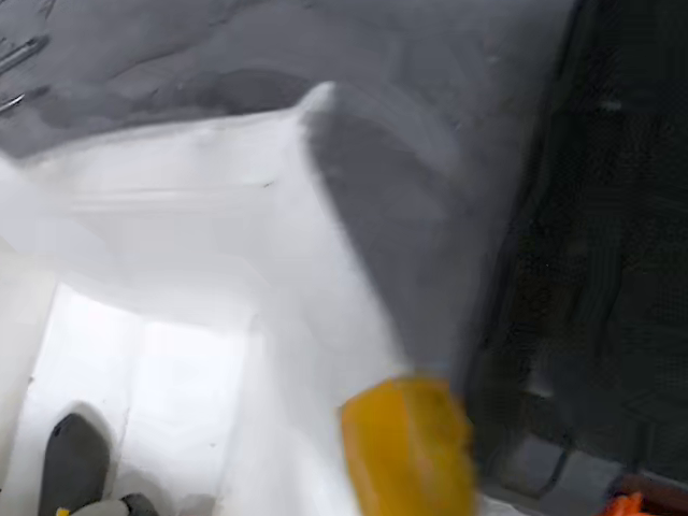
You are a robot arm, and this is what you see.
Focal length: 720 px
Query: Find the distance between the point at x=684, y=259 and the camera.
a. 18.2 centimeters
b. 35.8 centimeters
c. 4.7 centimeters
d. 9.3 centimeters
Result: b.
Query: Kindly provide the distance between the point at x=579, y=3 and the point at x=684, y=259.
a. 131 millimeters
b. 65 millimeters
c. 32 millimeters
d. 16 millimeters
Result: a.
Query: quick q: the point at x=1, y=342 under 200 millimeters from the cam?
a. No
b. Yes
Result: a.
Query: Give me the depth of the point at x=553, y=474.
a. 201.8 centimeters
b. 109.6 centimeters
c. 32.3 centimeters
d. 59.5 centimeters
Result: c.
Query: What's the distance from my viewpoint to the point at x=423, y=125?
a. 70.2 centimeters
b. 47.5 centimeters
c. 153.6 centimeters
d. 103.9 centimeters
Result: b.
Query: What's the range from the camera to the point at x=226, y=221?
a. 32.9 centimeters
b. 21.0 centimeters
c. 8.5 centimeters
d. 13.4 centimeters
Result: b.
